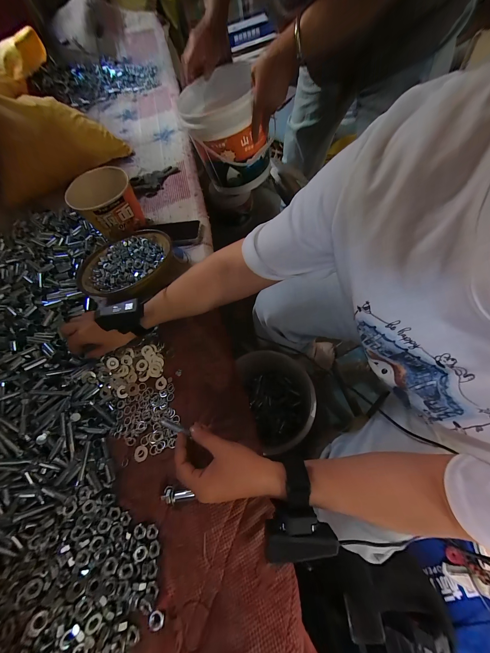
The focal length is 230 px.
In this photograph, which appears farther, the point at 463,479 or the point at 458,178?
the point at 463,479

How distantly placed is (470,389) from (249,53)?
8.115 feet

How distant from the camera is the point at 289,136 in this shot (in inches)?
29.74

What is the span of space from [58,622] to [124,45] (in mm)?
2270

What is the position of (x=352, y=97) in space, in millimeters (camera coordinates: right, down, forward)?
(296, -631, 638)

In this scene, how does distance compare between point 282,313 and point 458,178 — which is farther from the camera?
point 282,313

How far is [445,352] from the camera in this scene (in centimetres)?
21.3

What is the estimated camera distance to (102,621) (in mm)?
261

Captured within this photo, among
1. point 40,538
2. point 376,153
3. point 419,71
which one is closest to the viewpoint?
point 376,153

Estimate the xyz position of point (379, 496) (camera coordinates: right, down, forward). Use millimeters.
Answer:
(145, 184, 250)

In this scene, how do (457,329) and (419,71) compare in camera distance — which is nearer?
(457,329)

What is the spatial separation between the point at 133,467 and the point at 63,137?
94.3 cm

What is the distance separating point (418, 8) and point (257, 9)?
1.916m

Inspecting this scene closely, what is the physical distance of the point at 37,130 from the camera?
681mm

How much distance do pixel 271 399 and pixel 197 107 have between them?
854 millimetres

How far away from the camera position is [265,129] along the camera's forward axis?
0.550 meters

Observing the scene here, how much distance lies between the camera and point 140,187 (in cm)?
66.3

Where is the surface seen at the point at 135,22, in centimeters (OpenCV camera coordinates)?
(-57.4, -159.0, 120.7)

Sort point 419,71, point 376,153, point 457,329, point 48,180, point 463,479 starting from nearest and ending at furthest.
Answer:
point 376,153 < point 457,329 < point 463,479 < point 419,71 < point 48,180

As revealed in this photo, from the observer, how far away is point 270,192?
1.127 metres

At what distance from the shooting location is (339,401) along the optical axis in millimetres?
800

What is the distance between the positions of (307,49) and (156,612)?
848 millimetres

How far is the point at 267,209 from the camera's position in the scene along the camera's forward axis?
1219mm
